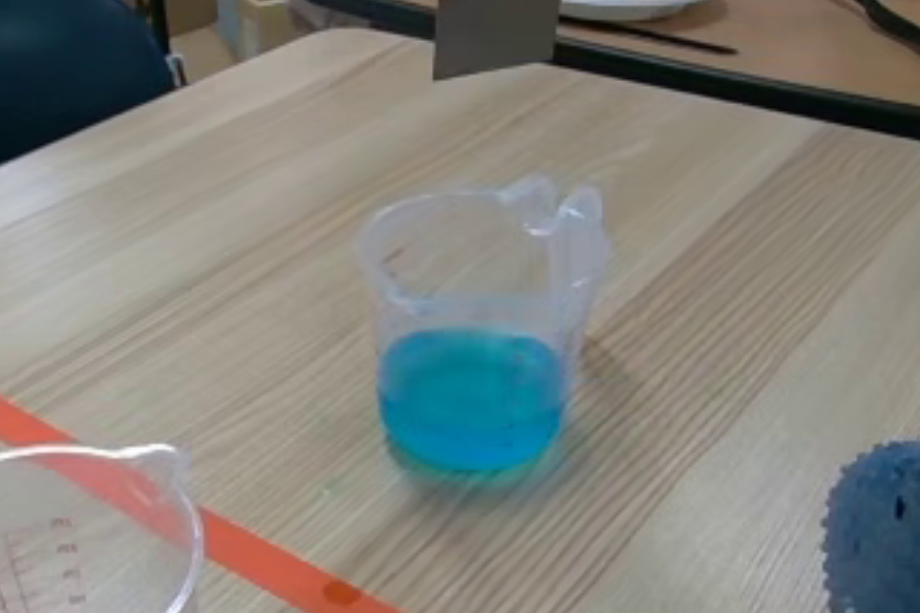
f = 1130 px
Tell me the width of the blue liquid located at (471, 396) in the real world. Report lengths in cm.
=> 7.0 centimetres.
